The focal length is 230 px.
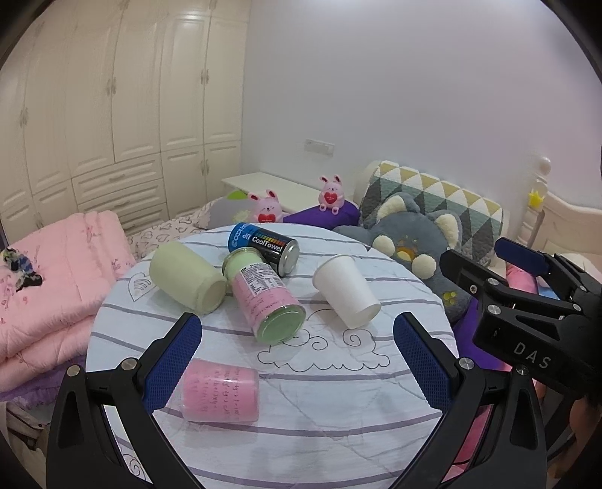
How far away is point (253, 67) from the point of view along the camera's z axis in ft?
5.059

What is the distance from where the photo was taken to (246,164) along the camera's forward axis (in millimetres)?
2053

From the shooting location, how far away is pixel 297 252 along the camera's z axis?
0.392 meters

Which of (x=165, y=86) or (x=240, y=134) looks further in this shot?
(x=240, y=134)

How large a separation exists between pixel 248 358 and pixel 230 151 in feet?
6.848

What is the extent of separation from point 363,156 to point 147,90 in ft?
5.422

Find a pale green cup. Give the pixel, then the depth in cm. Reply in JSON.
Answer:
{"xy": [186, 278], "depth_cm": 27.7}

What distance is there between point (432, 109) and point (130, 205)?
2.123 m

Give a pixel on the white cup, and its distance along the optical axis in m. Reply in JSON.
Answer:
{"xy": [346, 295], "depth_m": 0.286}

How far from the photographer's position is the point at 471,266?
107 millimetres

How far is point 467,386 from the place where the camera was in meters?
0.049

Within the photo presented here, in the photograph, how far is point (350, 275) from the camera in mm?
303

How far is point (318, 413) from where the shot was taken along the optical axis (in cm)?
19.2

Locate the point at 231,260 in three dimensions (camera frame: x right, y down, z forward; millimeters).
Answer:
(-92, 19, 322)

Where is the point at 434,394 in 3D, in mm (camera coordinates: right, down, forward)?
(52, 55, 63)

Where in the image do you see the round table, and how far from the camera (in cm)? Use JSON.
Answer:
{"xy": [339, 425], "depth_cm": 17.9}

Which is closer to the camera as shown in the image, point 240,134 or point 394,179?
point 394,179

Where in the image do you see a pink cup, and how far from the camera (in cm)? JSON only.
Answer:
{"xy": [222, 391], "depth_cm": 16.2}

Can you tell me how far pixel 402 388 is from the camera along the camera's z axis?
0.696 ft

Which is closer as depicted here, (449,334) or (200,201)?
(449,334)

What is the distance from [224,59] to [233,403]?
7.435 feet

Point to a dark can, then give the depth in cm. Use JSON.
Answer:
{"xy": [265, 248], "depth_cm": 36.4}
